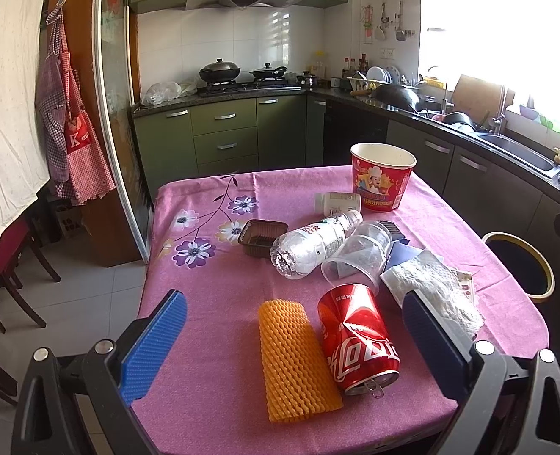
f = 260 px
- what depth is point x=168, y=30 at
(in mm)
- 1543 millimetres
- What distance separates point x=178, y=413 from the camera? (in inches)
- 7.9 inches
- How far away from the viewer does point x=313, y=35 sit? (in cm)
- 198.9 centimetres
